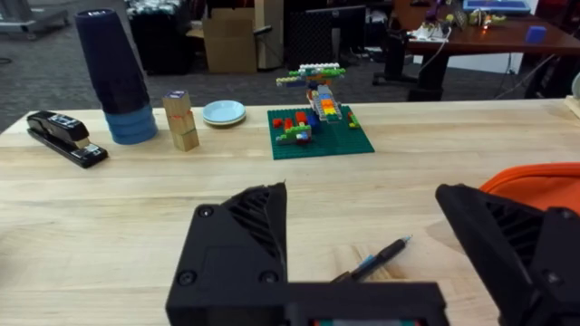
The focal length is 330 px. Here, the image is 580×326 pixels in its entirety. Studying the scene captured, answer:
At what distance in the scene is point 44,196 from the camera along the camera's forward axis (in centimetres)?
44.5

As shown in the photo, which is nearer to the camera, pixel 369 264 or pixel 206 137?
pixel 369 264

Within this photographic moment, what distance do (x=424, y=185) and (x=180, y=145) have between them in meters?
0.37

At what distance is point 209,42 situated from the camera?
9.969 feet

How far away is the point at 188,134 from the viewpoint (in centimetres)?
52.2

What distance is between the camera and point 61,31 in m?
4.44

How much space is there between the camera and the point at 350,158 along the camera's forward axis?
51.1 cm

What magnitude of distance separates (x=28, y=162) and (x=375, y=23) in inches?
139.73

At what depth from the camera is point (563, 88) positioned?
212.2 cm

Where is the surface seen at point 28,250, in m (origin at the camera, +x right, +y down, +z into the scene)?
(-0.292, 0.095, 0.372)

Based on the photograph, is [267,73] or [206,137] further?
[267,73]

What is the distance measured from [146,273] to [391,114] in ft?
1.61

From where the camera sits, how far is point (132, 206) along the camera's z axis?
429 mm

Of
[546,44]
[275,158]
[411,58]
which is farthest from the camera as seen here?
[411,58]

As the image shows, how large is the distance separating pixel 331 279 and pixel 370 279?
4.0cm

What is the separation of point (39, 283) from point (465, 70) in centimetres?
354.8

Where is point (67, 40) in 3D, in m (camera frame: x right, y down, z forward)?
(-2.724, -1.562, 4.085)

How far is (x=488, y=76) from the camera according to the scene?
117.69 inches

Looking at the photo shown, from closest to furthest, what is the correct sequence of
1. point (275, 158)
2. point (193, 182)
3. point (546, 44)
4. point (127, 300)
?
point (127, 300), point (193, 182), point (275, 158), point (546, 44)

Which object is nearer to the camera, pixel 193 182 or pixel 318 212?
pixel 318 212

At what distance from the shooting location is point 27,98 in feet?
9.06

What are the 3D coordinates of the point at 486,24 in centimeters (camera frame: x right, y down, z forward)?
(89.4, -63.6, 148.2)

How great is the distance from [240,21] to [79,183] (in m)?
2.80
